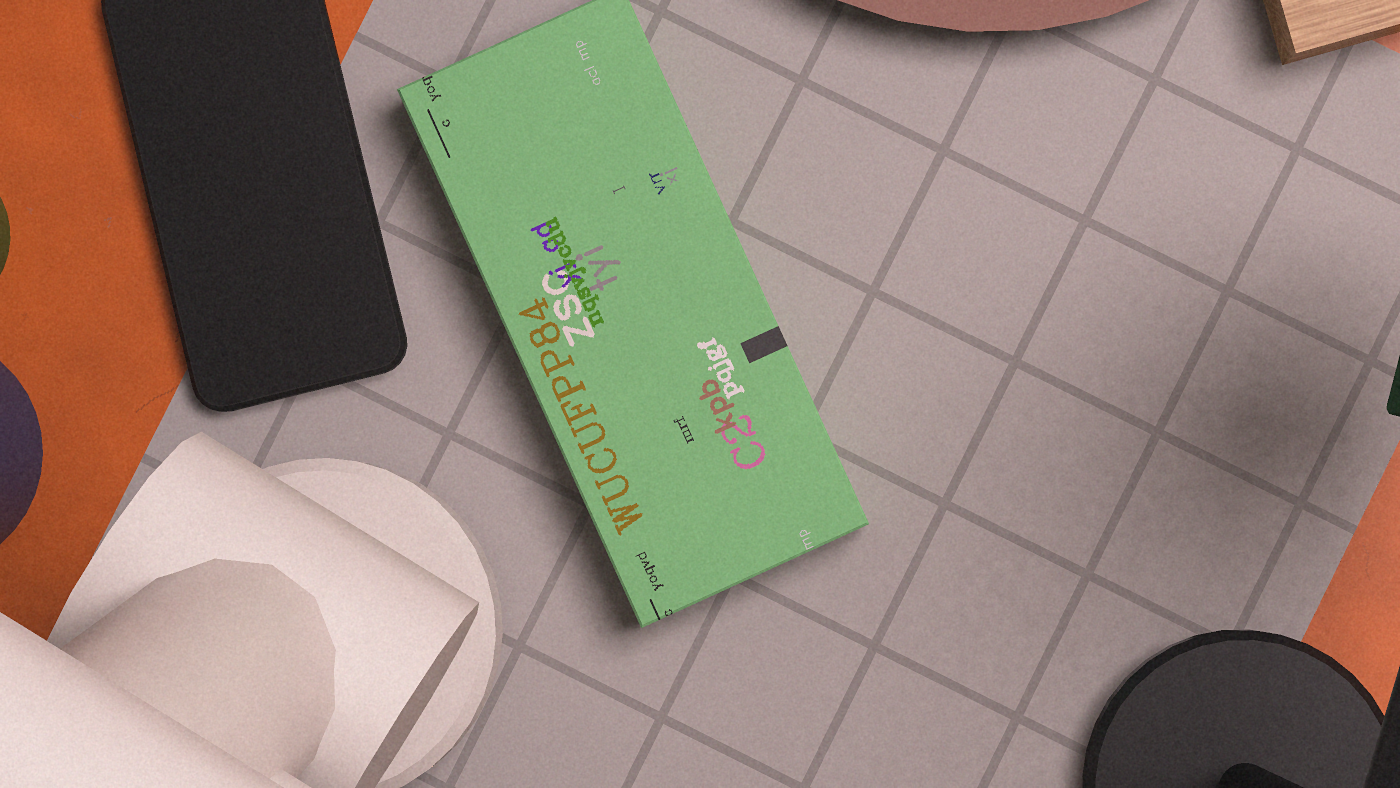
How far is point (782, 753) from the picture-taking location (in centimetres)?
99.3

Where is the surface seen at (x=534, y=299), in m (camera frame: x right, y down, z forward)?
(-0.053, -0.030, 0.977)

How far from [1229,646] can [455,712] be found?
0.808 ft

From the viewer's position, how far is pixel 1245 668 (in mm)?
978

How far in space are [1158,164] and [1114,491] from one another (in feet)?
0.352

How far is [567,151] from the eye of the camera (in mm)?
979

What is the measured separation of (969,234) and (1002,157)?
0.027 meters

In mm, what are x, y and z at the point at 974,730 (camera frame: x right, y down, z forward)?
(89, 109, 992)

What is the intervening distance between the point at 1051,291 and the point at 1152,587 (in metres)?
0.101

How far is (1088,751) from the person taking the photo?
38.64 inches

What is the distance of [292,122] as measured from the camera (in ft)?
3.268

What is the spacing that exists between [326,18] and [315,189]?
0.056m

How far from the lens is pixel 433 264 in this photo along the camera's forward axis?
1002mm

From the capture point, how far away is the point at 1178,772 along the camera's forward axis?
977mm

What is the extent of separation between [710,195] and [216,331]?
0.166 meters

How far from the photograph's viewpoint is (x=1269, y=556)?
3.258ft

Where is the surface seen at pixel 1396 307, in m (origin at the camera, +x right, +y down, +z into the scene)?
(0.226, -0.028, 0.996)

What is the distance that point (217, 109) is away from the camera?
0.997 m
